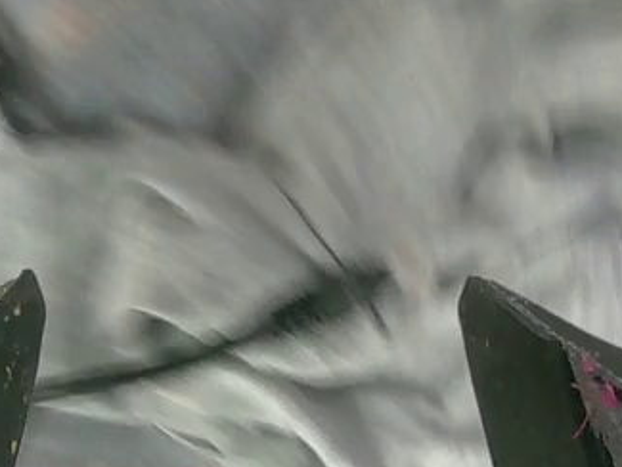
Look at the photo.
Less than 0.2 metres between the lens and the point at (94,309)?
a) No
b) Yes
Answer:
a
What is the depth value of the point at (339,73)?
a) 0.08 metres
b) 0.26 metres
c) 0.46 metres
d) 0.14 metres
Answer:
b
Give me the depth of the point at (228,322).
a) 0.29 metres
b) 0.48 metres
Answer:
a
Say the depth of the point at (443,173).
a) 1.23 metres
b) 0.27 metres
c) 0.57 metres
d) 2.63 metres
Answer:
b
